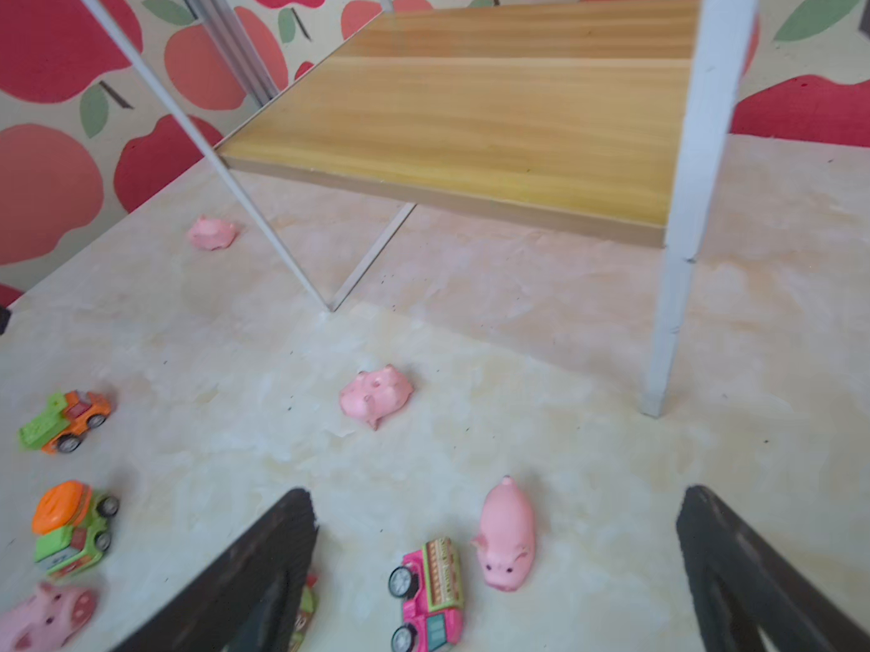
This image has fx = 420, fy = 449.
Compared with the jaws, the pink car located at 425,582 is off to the left.
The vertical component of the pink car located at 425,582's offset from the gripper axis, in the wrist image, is 148 mm down.
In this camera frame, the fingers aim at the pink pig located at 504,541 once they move down.
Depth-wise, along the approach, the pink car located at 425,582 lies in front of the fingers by 65 mm.
